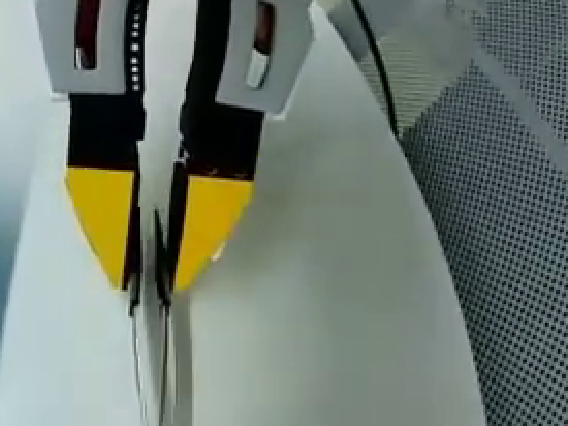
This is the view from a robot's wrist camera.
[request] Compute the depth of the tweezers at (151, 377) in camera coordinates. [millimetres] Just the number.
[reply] 135
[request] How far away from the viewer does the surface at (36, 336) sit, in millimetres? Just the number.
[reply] 130
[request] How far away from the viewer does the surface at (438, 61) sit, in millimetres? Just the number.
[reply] 302
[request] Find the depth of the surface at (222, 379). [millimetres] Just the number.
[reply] 142
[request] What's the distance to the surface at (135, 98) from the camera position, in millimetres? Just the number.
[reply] 117
